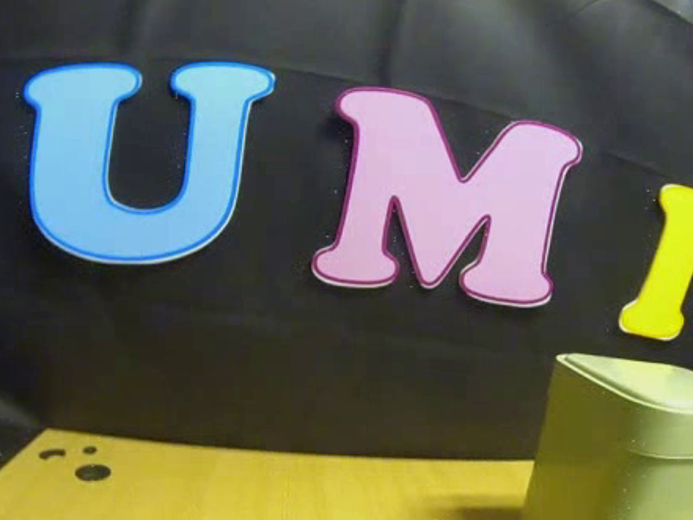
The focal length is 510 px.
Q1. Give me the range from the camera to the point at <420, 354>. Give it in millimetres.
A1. Looks like 718 millimetres.

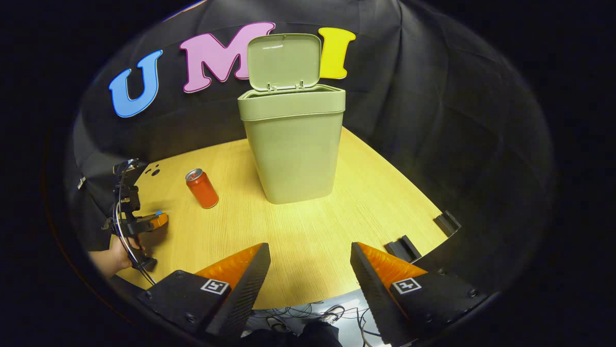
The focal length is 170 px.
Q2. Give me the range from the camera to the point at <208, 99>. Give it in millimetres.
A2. Looks like 501 millimetres.

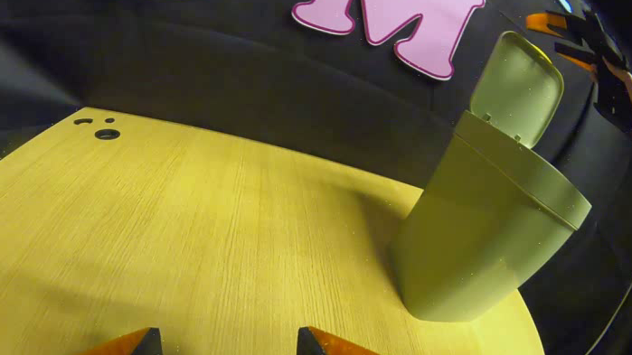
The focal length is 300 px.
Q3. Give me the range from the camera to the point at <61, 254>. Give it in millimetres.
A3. Looks like 214 millimetres.

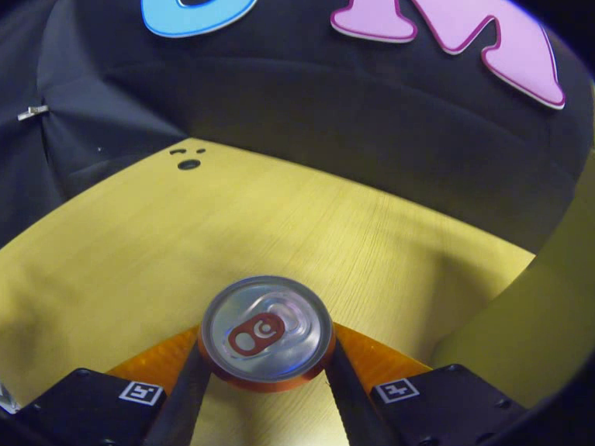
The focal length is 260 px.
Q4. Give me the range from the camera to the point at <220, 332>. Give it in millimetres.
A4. Looks like 83 millimetres.

